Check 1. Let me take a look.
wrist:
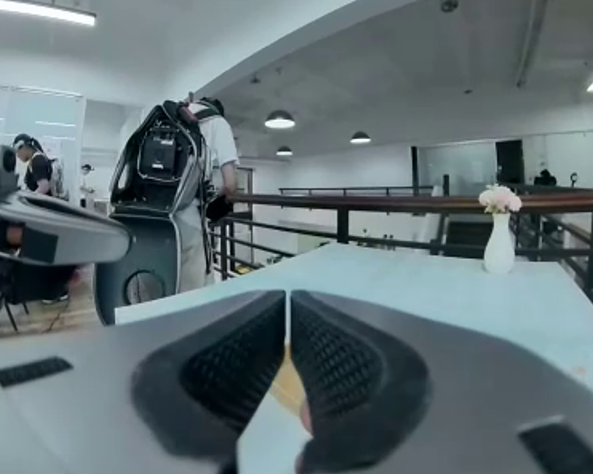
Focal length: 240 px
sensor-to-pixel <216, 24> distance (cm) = 186
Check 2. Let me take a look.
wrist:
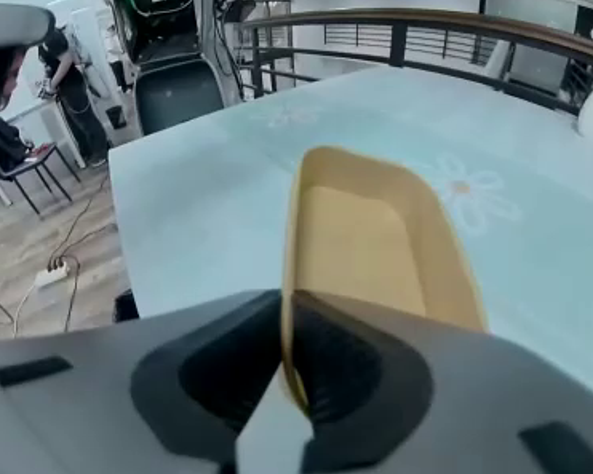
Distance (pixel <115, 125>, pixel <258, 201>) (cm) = 340
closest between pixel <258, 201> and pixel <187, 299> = pixel <187, 299>
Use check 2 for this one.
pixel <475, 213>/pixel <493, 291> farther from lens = pixel <475, 213>
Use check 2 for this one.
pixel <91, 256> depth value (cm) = 115
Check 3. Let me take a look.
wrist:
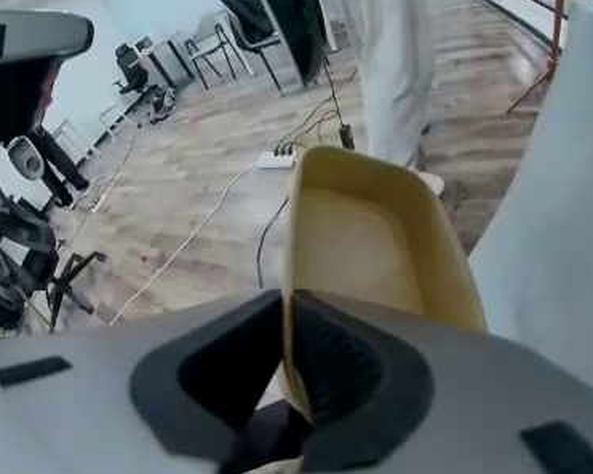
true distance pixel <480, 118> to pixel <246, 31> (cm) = 157
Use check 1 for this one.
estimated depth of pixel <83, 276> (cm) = 234
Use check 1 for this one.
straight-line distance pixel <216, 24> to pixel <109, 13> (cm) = 182
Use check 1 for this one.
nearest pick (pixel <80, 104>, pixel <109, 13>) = pixel <109, 13>
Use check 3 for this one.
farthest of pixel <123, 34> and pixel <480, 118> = pixel <123, 34>
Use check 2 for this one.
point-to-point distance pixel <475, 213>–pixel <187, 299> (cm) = 31
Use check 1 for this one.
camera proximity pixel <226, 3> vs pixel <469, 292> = pixel <469, 292>
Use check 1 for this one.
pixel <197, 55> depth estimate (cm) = 218
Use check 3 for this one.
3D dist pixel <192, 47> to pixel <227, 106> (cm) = 114
